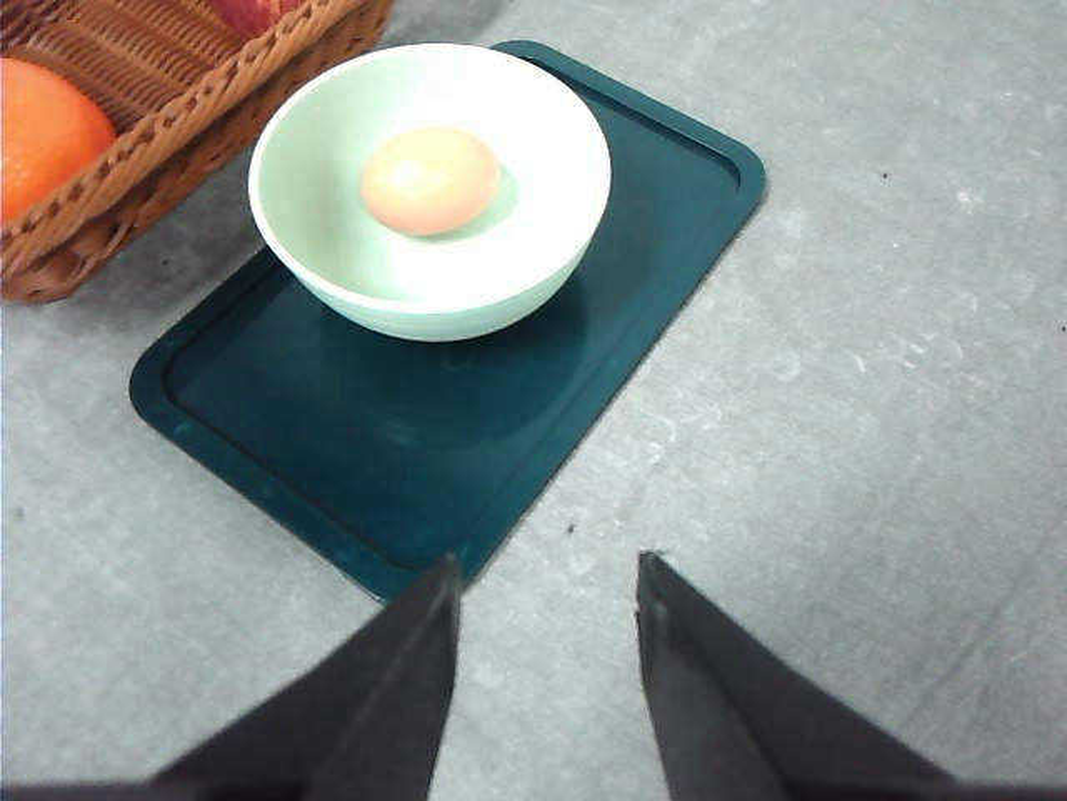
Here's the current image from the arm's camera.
depth at the black tray: 298 mm
the green bowl z-depth: 324 mm
depth at the tan egg: 307 mm
gripper opening for the tan egg: 59 mm
